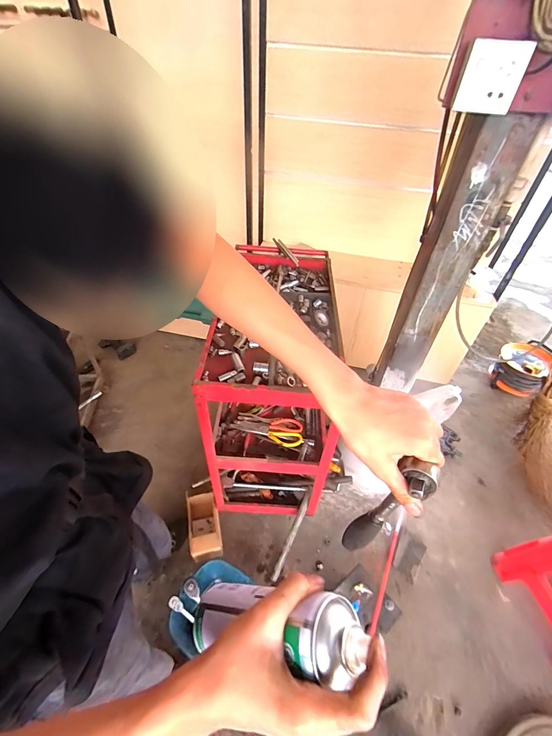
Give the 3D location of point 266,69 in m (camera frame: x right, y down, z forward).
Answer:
(-0.040, -1.208, 1.329)

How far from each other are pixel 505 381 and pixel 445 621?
4.079ft

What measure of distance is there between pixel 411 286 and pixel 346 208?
2.799ft

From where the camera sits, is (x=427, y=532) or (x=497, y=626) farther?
(x=427, y=532)

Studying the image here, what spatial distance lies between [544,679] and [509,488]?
635mm

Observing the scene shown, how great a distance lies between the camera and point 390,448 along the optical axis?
1.031ft

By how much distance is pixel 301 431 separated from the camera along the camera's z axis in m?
1.100

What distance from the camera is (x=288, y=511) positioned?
1245 mm

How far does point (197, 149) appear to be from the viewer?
1.640 metres

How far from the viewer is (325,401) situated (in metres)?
0.326

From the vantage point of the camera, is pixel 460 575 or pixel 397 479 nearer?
pixel 397 479

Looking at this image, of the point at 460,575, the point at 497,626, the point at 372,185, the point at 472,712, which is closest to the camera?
the point at 472,712

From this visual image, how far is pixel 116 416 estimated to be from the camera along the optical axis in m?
1.588

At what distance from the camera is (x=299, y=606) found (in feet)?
0.862

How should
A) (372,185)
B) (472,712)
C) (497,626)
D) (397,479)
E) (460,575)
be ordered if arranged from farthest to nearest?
(372,185)
(460,575)
(497,626)
(472,712)
(397,479)

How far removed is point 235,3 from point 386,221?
0.983 meters

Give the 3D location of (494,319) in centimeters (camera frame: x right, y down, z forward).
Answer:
(150.7, -33.2, 226.9)

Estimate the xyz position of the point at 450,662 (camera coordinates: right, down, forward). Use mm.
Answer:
(547, 924, 1032)

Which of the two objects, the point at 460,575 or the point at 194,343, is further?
the point at 194,343

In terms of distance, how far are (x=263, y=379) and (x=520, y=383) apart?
1.616m

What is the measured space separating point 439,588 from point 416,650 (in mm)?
225

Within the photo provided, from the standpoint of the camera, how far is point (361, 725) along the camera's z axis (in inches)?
7.93

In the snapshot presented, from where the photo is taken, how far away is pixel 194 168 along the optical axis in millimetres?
1682
